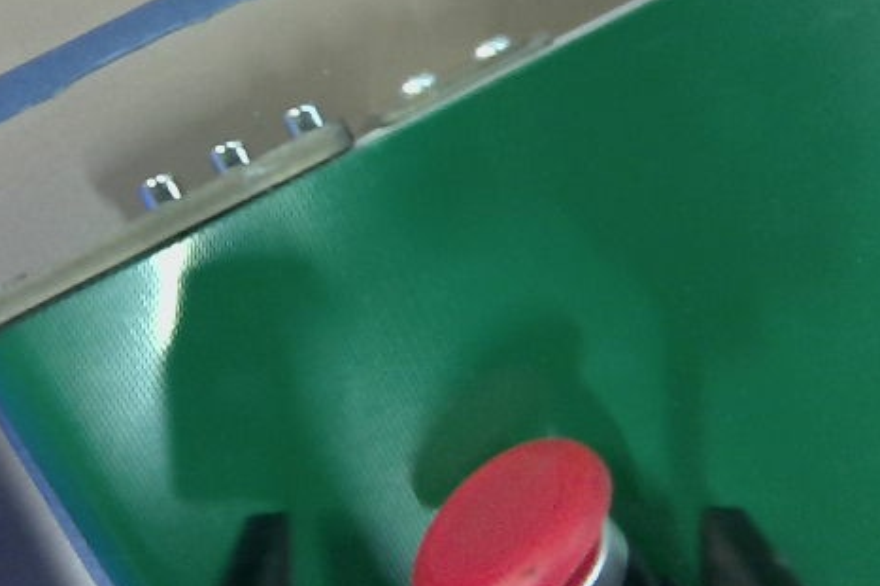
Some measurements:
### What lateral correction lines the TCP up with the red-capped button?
right by 3 millimeters

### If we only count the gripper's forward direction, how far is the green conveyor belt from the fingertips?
approx. 7 millimeters

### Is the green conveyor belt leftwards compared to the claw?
no

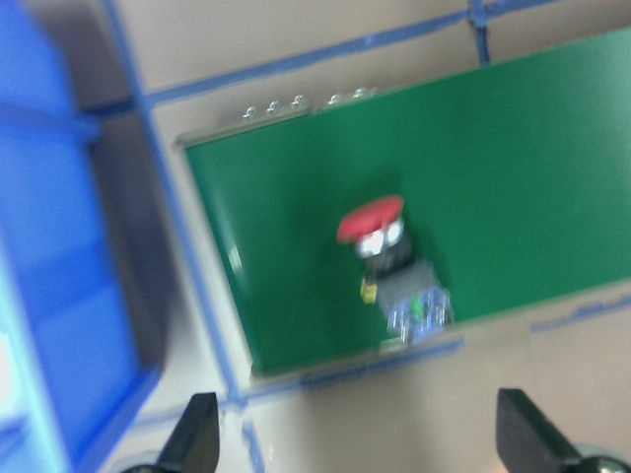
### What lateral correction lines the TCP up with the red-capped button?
right by 24 millimeters

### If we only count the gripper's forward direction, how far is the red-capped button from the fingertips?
approx. 136 millimeters

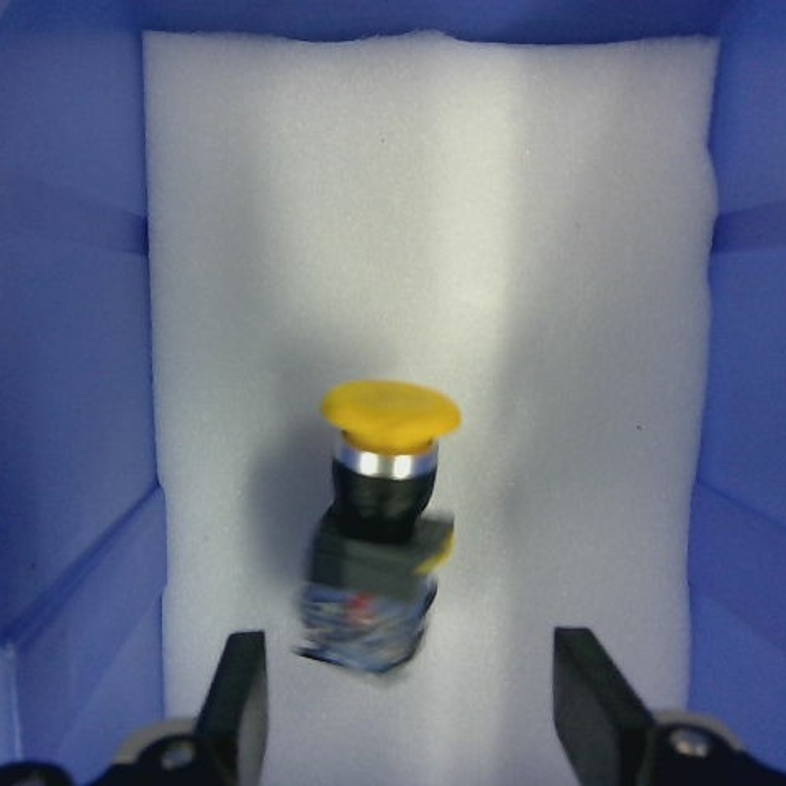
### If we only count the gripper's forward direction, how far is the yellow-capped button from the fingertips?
approx. 53 millimeters

